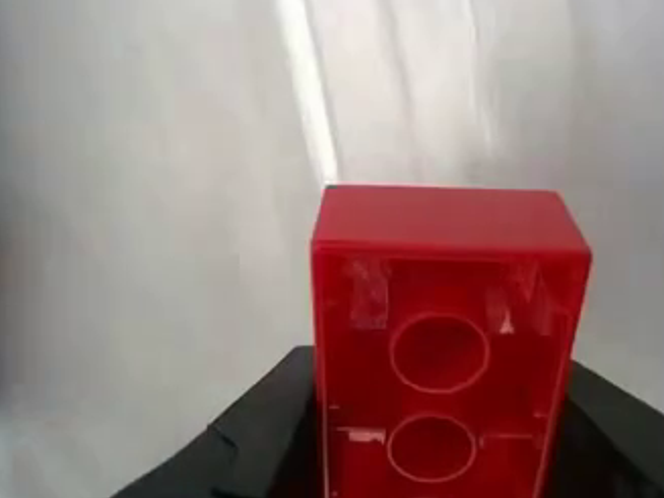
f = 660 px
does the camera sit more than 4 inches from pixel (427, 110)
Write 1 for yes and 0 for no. 1
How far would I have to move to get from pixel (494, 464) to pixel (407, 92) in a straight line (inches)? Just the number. 3.6
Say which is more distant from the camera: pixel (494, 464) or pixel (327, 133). pixel (327, 133)
